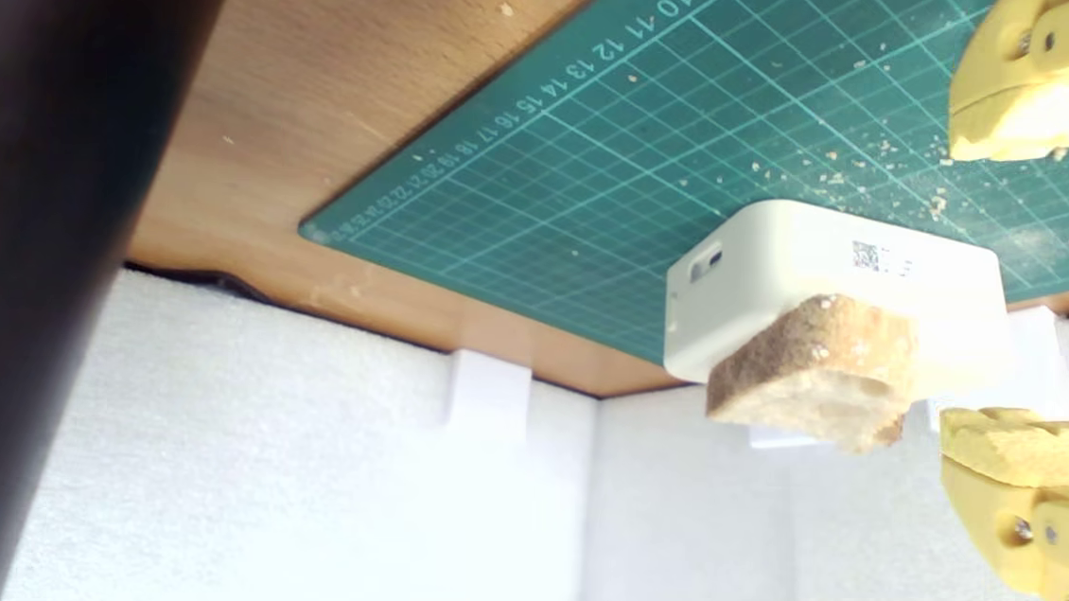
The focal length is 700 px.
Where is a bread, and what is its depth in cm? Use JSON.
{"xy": [774, 384], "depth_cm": 29.9}
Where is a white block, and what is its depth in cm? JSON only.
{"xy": [492, 382], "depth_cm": 59.5}
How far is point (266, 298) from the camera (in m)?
0.51
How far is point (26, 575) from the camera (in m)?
0.38
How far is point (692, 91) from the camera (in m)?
0.26
